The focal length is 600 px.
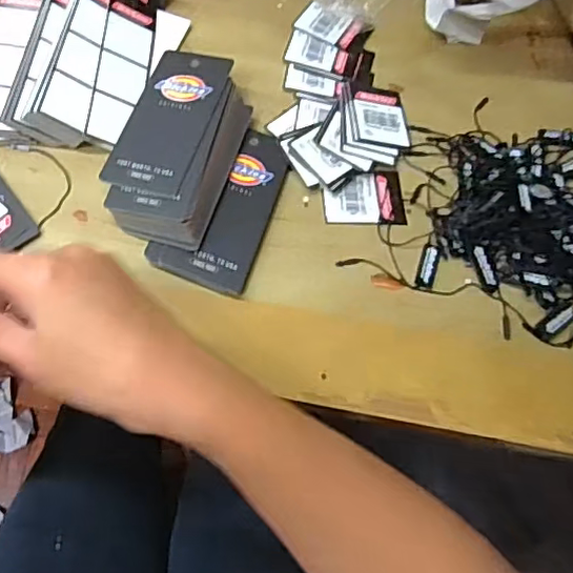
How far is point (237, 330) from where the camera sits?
342 millimetres

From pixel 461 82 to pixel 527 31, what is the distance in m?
0.077

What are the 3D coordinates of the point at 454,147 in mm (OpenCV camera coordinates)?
(103, -94, 416)

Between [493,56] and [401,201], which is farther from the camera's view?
[493,56]

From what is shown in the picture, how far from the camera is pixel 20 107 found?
13.07 inches

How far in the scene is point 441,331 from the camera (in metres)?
0.374

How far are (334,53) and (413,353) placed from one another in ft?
0.689

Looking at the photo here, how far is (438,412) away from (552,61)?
27.0 centimetres

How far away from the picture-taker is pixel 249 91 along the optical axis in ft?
1.312

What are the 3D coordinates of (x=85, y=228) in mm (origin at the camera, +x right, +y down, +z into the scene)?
(-121, -36, 341)

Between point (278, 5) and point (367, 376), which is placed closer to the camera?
point (367, 376)

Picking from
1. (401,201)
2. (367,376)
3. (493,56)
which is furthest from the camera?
(493,56)

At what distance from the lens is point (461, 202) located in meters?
0.391

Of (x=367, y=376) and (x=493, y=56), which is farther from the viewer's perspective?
(x=493, y=56)

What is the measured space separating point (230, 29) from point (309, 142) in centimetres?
11.3

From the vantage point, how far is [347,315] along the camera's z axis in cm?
36.3

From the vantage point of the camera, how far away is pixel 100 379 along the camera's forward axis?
0.742ft

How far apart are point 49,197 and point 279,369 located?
0.551 ft

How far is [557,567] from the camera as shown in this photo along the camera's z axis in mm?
840

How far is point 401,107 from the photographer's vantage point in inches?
16.52

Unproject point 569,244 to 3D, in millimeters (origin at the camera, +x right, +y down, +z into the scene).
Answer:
(153, -29, 390)

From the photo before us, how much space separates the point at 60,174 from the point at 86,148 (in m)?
0.024

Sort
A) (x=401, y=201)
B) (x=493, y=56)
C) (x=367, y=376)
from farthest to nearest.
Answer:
1. (x=493, y=56)
2. (x=401, y=201)
3. (x=367, y=376)
